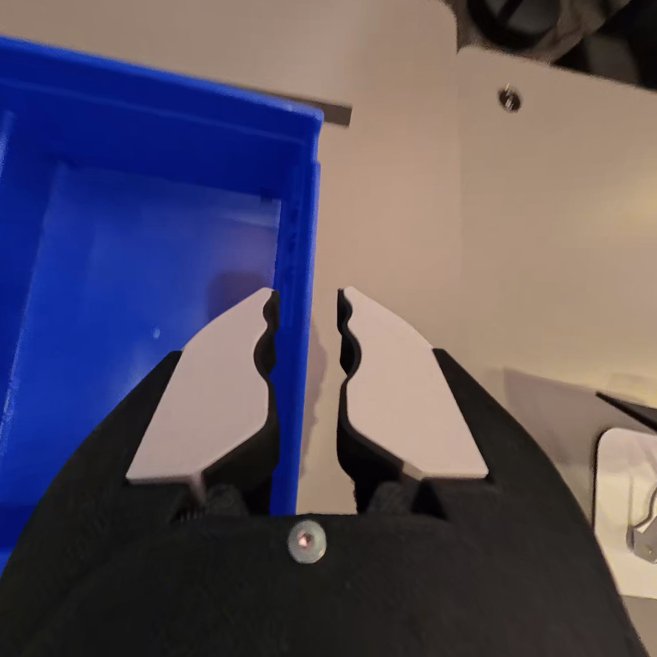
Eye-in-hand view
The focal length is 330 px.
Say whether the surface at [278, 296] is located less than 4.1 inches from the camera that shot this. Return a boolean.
False
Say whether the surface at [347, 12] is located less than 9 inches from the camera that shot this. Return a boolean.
False
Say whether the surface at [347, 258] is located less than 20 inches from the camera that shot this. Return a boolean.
True
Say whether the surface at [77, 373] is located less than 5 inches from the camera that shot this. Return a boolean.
False
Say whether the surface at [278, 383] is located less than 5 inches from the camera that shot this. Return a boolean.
False
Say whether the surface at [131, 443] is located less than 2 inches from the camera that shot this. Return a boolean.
False
